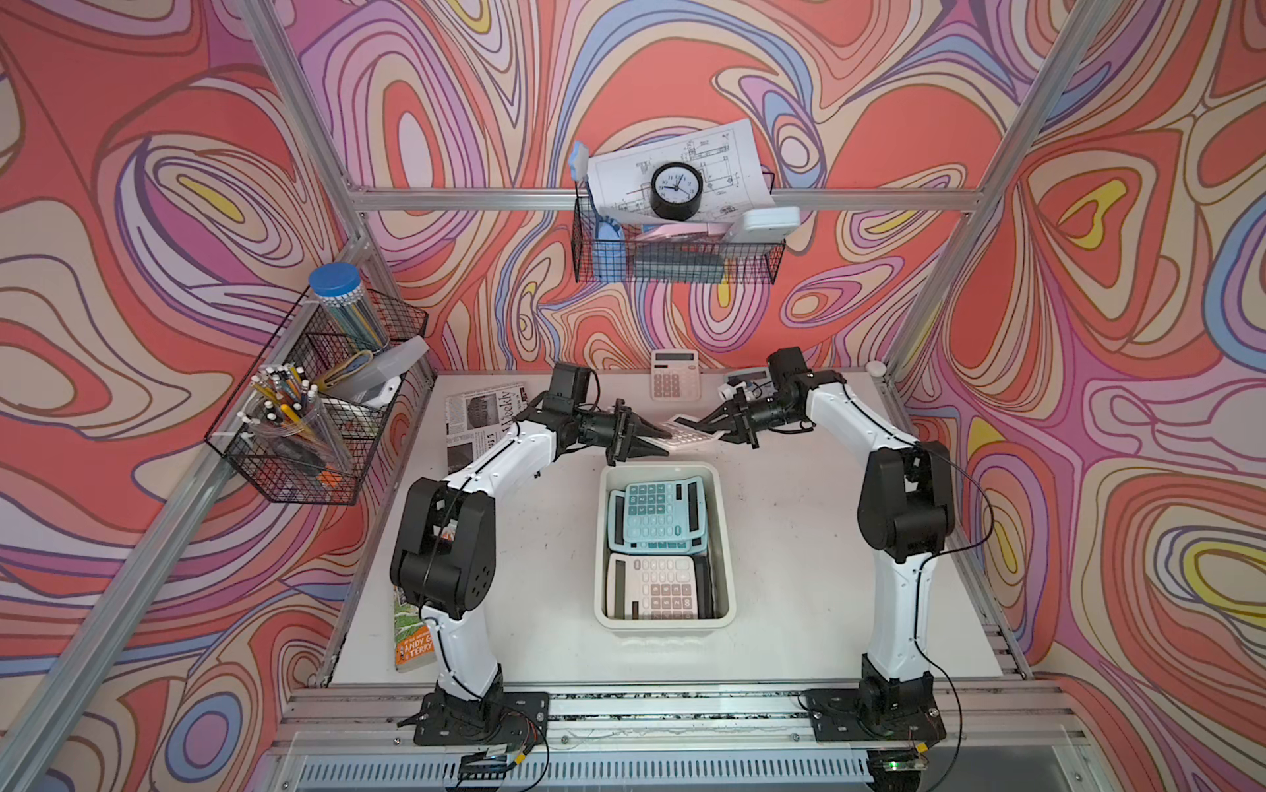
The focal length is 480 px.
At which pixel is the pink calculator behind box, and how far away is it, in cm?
(638, 585), 79.8 cm
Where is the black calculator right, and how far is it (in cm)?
(703, 573), 81.3 cm
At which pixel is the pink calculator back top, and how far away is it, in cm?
(680, 368), 120.4 cm
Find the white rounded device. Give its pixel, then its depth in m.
(757, 221), 0.719 m
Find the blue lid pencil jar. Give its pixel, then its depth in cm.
(338, 284), 70.2 cm
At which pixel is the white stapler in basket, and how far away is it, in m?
(376, 387), 0.737 m
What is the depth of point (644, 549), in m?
0.844
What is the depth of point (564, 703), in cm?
77.5
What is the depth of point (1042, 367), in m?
0.794
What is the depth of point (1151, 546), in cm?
63.0
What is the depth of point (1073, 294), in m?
0.736
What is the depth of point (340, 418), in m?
0.731
